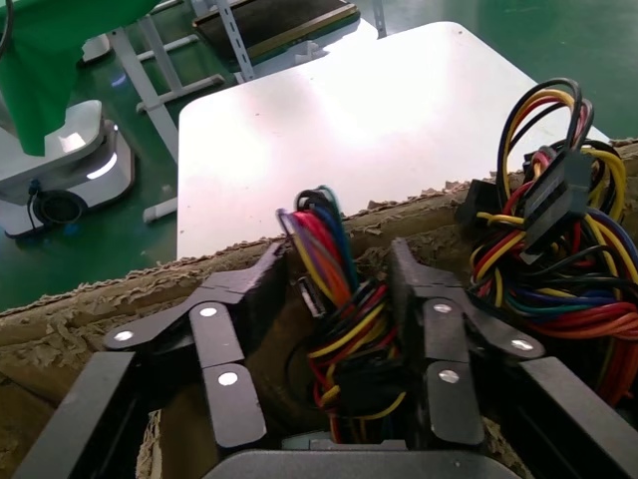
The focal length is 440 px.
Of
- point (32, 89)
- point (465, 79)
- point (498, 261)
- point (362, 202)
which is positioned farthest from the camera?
point (32, 89)

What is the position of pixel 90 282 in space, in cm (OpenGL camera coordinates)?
(-85.4, -16.2, -158.6)

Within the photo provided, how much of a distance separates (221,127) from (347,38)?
93.6 cm

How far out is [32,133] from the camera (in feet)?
3.965

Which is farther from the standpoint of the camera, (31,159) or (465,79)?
(31,159)

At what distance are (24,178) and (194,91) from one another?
40.46 inches

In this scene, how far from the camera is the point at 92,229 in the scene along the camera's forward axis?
5.916 feet

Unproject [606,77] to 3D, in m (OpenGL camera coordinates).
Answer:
(1.110, 0.626, -1.709)

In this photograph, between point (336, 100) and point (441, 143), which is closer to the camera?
point (441, 143)

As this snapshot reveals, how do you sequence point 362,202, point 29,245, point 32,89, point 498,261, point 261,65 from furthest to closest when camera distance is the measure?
point 29,245 > point 261,65 > point 32,89 > point 362,202 > point 498,261

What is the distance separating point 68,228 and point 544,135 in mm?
1887

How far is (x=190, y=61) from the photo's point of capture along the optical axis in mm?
2671

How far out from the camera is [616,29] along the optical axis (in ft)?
6.225

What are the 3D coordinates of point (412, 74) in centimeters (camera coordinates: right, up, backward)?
(16.2, 28.7, -76.3)

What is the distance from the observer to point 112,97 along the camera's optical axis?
2.675 meters

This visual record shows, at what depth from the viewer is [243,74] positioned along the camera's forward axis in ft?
4.525

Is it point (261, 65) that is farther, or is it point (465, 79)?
point (261, 65)

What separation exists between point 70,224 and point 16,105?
806 mm

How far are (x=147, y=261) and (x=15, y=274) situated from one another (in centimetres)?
64.4

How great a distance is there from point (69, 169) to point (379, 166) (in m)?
1.534

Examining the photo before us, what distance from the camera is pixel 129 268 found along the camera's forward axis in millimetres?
1580

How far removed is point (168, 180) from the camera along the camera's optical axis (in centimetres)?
188.5

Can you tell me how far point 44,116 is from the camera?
124.0 cm
